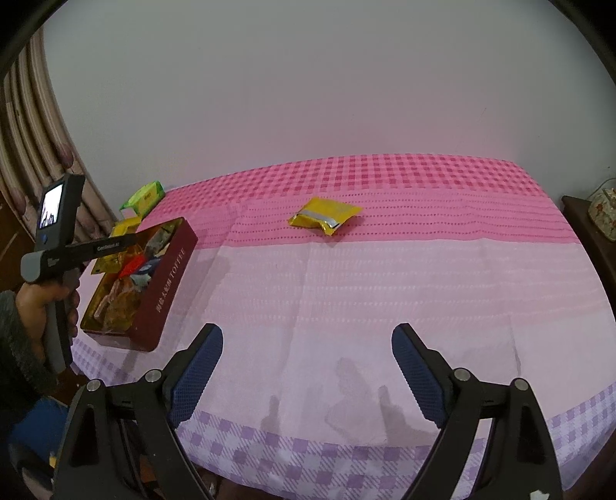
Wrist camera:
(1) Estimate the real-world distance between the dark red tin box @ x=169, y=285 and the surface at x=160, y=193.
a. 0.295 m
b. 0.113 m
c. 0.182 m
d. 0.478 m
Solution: d
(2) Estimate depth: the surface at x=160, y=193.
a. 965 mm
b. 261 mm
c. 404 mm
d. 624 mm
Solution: d
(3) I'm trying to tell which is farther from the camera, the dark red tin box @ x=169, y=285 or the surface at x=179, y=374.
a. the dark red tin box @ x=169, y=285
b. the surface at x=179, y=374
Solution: a
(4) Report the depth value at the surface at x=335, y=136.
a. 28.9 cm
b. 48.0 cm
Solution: b
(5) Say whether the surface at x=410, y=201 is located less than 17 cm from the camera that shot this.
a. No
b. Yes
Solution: a
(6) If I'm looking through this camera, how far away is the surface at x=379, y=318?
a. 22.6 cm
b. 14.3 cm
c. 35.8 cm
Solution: a
